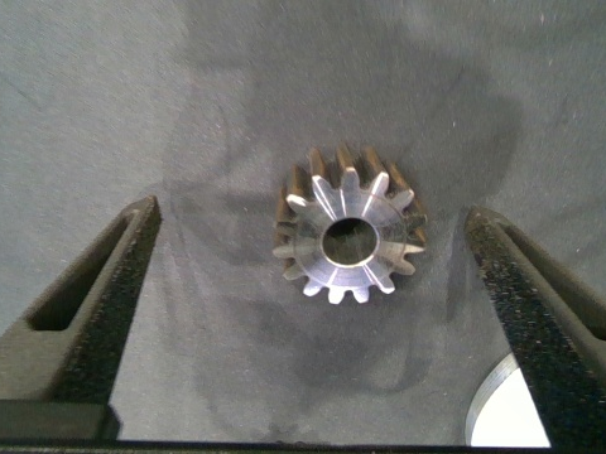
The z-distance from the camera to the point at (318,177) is 11.5 centimetres.
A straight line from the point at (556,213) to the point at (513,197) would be 1.7 centimetres long.
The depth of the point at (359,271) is 12.0 centimetres.
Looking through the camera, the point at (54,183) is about 13.1 centimetres away.
